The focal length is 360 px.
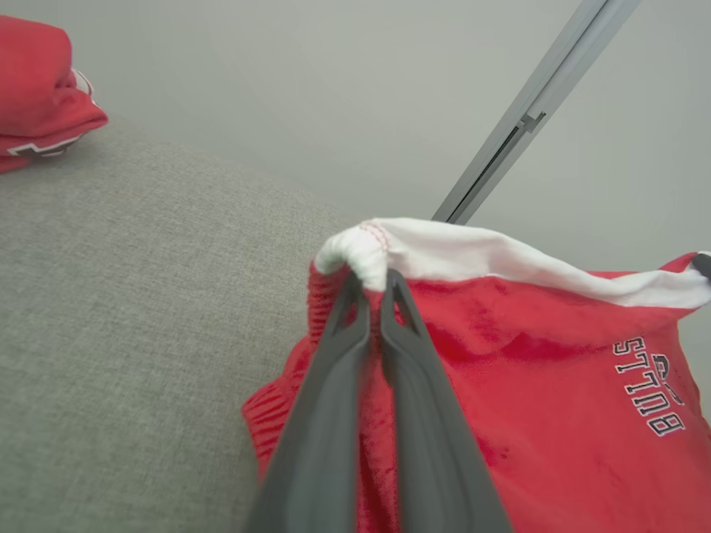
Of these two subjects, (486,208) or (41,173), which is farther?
(486,208)

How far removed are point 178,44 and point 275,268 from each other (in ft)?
1.49

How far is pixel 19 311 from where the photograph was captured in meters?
0.14

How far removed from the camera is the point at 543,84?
511 mm

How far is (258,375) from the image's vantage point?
162 millimetres

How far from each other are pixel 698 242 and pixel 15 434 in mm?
960

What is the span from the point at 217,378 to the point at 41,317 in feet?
0.23

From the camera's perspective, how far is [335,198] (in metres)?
0.63

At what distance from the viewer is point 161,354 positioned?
0.15 meters

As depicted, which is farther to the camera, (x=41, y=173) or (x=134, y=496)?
(x=41, y=173)

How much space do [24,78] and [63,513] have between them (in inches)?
7.12

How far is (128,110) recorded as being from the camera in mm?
552

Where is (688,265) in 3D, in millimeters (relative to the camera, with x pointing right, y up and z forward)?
(237, 0, 236)

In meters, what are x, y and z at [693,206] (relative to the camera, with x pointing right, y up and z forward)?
(0.629, 0.112, 0.612)

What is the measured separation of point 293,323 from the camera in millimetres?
193

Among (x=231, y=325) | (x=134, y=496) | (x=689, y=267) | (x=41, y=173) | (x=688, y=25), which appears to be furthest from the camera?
(x=688, y=25)

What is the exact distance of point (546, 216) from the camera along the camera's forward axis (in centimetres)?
64.0

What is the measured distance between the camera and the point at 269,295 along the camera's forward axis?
200mm

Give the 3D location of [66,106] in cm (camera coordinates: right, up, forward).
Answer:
(-15.2, 8.5, 19.5)

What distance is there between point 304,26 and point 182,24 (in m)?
0.16

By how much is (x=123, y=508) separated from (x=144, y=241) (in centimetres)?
12.3

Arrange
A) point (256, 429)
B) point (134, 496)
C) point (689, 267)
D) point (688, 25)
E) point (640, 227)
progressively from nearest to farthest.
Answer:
point (134, 496)
point (256, 429)
point (689, 267)
point (688, 25)
point (640, 227)

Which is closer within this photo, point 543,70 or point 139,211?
point 139,211
